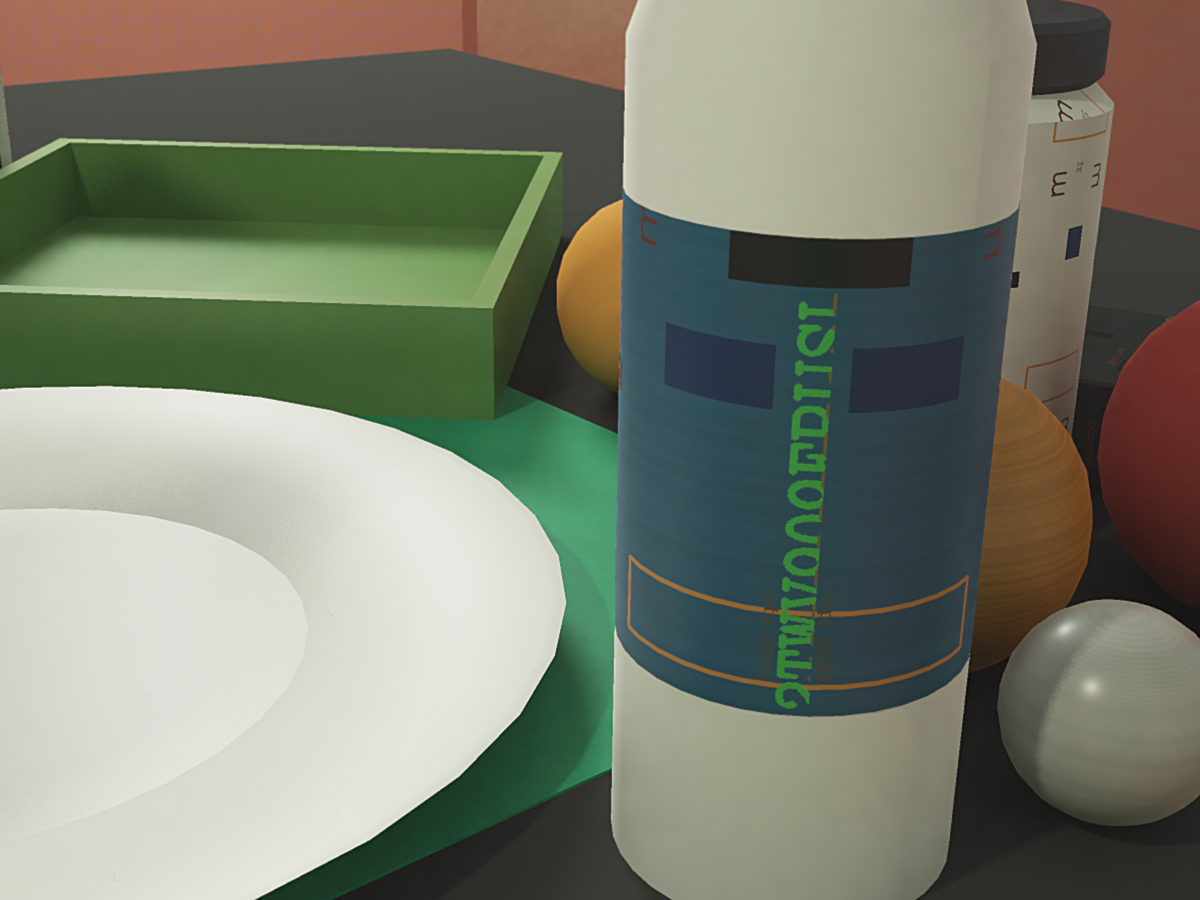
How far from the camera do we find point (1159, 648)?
10.97 inches

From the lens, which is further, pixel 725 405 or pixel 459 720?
pixel 459 720

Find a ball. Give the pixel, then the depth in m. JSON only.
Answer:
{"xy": [1106, 712], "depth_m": 0.275}

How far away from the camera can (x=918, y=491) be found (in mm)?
241

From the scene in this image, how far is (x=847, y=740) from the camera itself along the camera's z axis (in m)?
0.254

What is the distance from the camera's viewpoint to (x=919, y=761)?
26.2 centimetres

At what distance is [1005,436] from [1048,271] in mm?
66

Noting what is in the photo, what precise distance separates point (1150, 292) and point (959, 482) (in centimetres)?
40.6

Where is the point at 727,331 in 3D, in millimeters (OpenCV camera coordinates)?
(18, -17, 233)

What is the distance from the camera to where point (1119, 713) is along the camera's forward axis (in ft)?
0.899

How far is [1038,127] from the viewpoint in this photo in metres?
0.350

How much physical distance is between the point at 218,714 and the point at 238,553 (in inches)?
2.88

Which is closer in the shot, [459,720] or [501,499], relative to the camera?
[459,720]

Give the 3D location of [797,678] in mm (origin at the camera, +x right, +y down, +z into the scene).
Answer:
(30, 35, 249)

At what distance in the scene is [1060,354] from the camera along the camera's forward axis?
1.238 ft

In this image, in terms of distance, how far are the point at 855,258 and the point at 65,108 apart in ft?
2.655

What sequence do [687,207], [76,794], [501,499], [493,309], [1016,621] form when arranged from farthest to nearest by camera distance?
1. [493,309]
2. [501,499]
3. [1016,621]
4. [76,794]
5. [687,207]

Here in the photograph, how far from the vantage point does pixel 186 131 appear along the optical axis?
881 millimetres
